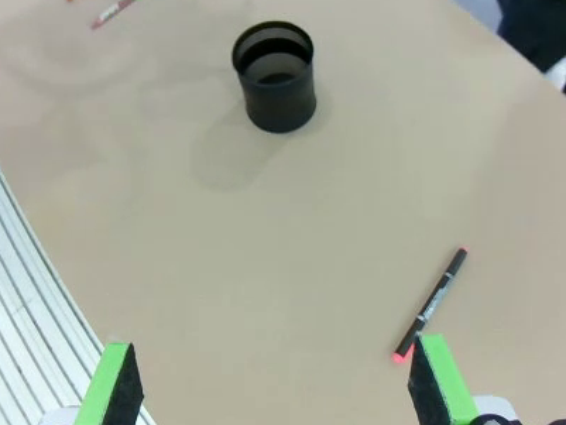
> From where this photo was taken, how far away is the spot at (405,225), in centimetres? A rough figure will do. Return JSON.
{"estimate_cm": 53}
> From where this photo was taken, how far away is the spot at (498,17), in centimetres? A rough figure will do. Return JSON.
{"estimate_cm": 174}
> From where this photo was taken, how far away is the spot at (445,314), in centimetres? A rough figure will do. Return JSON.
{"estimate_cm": 49}
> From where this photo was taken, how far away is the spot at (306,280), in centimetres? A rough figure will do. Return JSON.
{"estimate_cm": 52}
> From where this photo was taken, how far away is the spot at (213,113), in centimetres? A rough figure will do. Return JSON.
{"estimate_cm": 59}
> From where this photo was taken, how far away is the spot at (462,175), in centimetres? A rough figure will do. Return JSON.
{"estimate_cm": 54}
